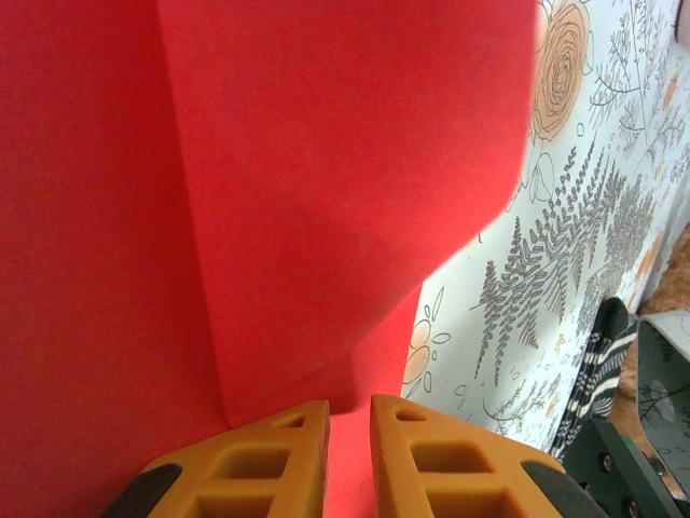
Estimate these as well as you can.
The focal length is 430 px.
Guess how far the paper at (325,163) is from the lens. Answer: 0.070 meters.
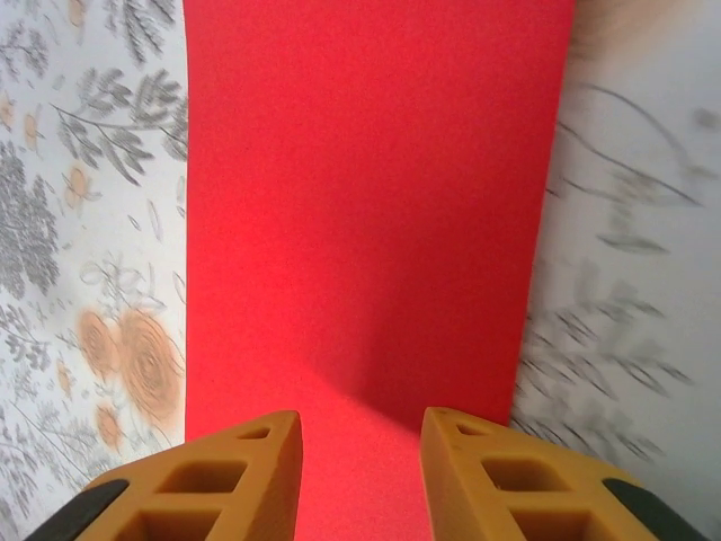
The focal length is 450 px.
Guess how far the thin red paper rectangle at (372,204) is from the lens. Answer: 0.094 meters.
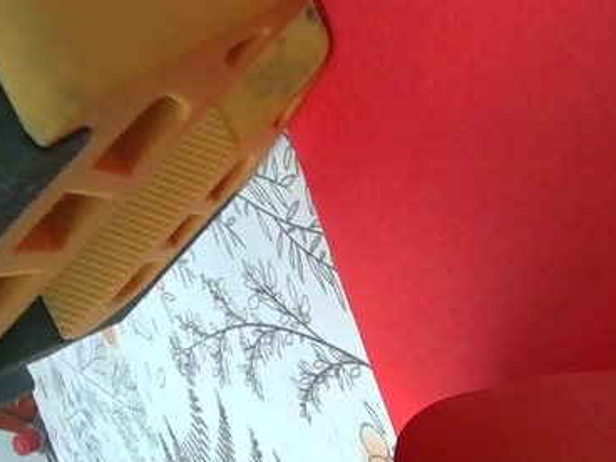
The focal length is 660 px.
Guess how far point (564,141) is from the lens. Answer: 0.072 meters.
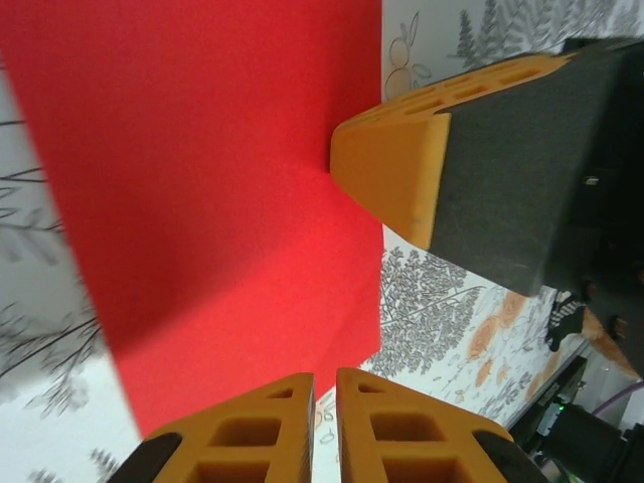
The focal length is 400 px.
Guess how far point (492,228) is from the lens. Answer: 0.099 meters.
